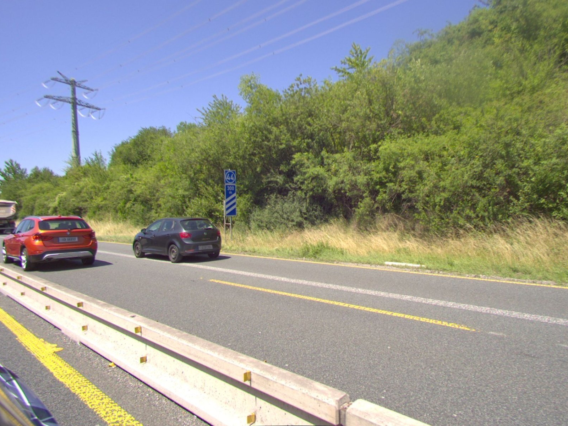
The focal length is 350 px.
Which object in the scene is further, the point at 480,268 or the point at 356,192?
the point at 356,192

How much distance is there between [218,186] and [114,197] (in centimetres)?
1462

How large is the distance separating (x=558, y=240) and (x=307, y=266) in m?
6.66

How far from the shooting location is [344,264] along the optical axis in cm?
1080

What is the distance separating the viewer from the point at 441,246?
38.0ft

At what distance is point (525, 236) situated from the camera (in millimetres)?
9990

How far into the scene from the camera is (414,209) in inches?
538

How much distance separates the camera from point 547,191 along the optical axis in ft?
33.5

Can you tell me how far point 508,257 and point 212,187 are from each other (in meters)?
15.9

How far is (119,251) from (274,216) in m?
9.25

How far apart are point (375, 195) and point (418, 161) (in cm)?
291

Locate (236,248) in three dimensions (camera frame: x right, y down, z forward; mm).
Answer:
(-1354, 994, 10250)

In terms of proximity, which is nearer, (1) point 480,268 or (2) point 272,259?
(1) point 480,268

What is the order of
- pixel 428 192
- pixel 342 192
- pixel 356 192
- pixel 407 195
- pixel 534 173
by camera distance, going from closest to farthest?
pixel 534 173
pixel 428 192
pixel 407 195
pixel 356 192
pixel 342 192

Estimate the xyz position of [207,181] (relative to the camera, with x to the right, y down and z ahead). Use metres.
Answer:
(-4.87, -1.95, 22.91)

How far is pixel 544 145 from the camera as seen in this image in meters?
9.72

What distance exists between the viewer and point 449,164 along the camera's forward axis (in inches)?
440

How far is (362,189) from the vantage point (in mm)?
15258

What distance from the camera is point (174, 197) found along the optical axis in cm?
2503

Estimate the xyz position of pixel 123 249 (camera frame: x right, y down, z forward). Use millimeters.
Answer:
(-4306, 935, 9706)

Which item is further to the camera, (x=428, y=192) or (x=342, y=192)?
(x=342, y=192)

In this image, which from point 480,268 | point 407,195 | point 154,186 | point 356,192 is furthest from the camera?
point 154,186

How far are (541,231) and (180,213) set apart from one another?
21.1m
